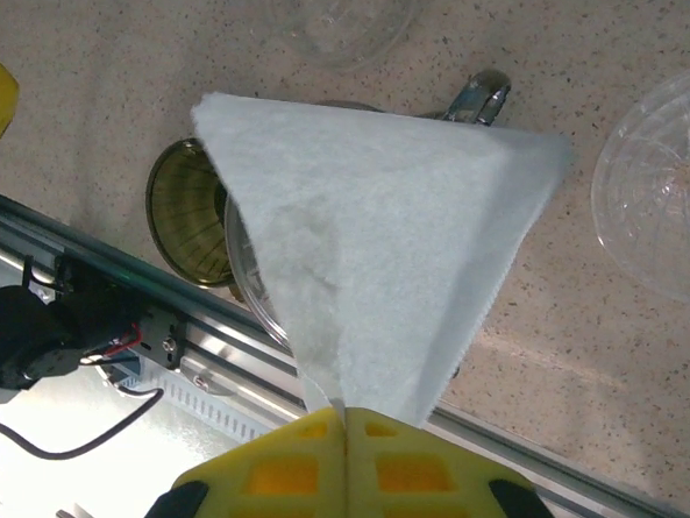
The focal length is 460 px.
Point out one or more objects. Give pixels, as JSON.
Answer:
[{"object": "white cone-shaped paper coffee filter", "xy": [374, 269]}]

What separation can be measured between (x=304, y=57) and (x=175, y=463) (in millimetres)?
476

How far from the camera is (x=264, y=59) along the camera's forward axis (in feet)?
1.19

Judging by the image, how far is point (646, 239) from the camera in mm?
277

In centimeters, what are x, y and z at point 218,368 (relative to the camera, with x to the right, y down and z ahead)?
(-13.0, 11.2, 46.4)

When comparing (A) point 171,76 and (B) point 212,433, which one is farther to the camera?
(B) point 212,433

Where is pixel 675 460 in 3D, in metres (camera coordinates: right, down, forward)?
(0.218, 0.133, 0.299)

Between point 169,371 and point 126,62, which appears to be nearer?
point 126,62

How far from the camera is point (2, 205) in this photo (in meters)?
0.57

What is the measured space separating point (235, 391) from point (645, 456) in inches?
13.79

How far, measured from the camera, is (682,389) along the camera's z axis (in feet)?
0.94

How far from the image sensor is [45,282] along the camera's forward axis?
0.56 m

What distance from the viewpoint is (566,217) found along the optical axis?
294 millimetres

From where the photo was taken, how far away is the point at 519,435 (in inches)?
13.47

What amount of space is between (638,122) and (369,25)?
7.25 inches

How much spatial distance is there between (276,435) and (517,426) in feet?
1.03

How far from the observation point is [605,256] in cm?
29.0

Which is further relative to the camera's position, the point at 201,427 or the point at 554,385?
the point at 201,427
